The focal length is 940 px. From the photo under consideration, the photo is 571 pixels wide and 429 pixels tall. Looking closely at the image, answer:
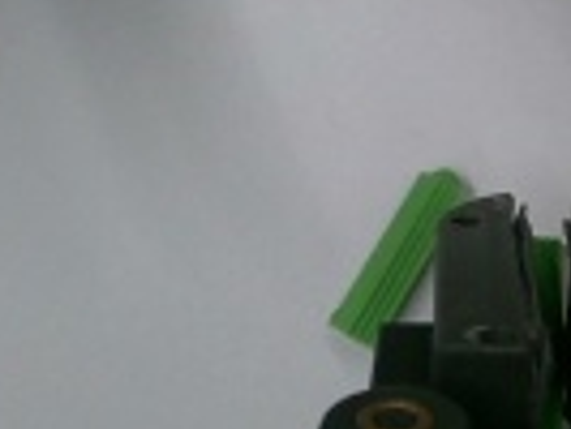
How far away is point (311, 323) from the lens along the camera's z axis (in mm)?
127

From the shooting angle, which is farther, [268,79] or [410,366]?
[268,79]

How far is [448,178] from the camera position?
0.126 meters

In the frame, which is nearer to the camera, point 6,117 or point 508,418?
point 508,418

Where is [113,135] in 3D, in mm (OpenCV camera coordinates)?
(-25, -12, 146)

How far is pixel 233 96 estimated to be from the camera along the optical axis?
14.2 centimetres

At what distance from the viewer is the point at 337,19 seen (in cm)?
14.1

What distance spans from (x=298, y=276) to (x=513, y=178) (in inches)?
1.28

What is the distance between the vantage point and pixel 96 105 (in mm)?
148

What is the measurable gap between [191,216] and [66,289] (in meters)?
0.020

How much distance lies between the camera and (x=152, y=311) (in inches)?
5.30

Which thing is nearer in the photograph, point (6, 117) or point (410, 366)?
point (410, 366)

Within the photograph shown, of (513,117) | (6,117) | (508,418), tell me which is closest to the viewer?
(508,418)

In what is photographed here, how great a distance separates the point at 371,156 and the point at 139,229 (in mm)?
35

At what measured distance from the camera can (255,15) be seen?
146 mm

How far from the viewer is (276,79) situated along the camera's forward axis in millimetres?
141

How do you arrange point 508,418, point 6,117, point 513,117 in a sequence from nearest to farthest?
point 508,418 < point 513,117 < point 6,117

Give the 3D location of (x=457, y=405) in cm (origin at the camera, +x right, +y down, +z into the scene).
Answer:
(1.3, 1.5, 7.0)

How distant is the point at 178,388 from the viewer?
0.130 meters

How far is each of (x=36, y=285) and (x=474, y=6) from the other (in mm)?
75

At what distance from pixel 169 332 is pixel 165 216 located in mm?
17

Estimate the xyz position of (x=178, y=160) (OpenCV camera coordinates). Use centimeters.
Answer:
(-1.5, -0.8, 14.1)

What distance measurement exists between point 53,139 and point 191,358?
0.137ft
